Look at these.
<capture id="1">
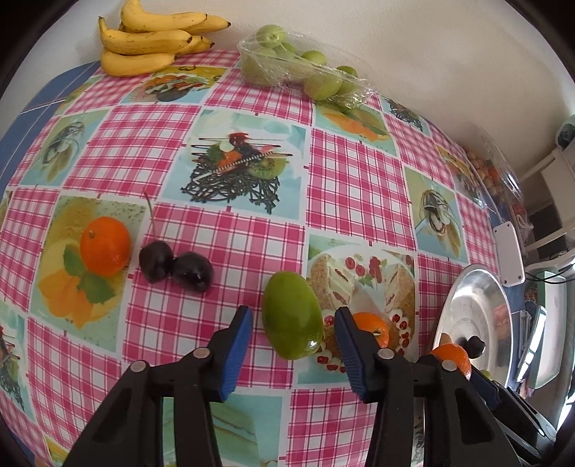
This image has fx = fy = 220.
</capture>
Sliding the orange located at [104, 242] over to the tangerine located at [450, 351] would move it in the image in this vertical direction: down.
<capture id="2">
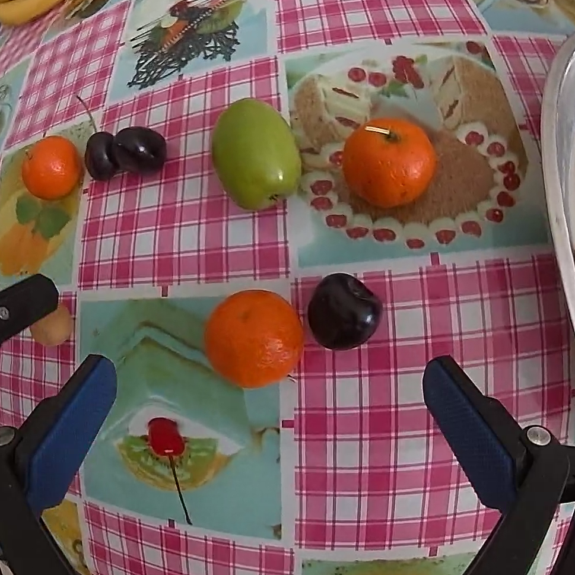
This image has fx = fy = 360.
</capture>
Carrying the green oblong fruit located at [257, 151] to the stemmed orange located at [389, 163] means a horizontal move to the right in the frame.
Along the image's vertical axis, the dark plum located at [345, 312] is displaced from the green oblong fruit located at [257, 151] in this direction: down.
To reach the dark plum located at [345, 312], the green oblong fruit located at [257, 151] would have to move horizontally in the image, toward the right.
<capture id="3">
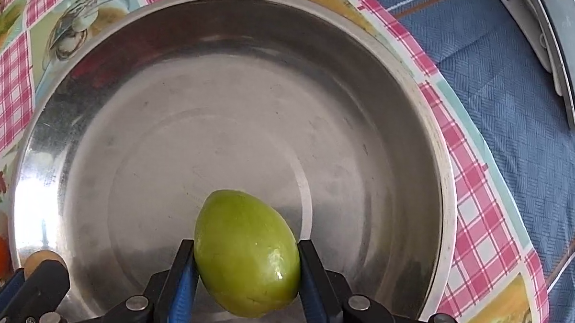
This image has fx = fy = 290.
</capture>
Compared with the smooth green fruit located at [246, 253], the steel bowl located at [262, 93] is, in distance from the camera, farther.
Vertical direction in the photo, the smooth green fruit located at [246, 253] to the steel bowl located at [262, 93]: up.
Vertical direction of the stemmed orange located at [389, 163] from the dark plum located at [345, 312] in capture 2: up
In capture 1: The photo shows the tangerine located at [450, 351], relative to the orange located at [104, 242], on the right.
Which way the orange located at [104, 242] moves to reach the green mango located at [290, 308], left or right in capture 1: right.
